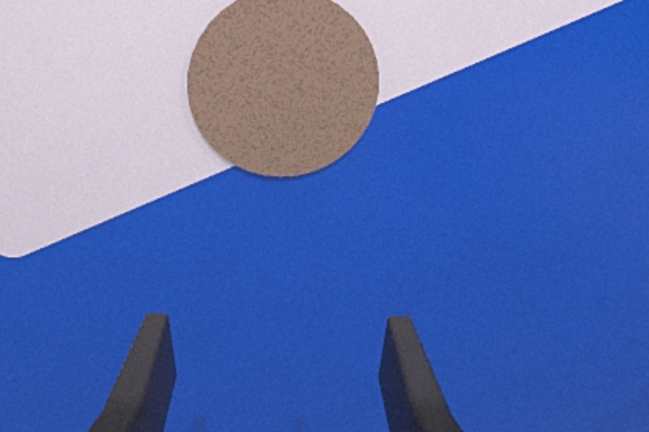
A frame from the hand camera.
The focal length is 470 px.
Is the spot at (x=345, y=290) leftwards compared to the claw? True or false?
false
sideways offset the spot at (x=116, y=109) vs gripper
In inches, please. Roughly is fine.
4 inches left
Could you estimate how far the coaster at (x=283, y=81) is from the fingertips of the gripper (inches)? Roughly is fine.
7 inches
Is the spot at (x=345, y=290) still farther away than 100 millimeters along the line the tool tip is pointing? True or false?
true
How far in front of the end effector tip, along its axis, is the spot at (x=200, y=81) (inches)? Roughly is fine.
7 inches
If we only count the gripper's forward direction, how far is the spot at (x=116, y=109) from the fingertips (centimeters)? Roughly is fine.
17 centimeters
